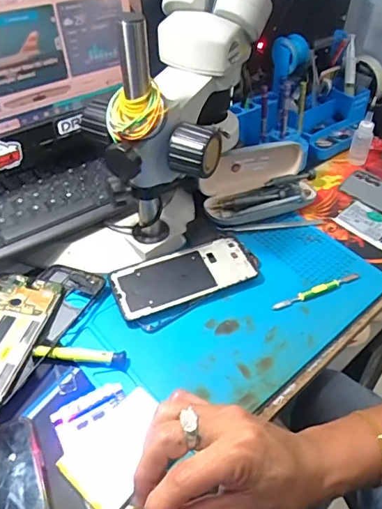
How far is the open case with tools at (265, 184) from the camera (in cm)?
62.4
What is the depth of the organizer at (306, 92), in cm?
71.6
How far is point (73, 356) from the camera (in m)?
0.43
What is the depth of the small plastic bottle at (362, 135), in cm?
71.3
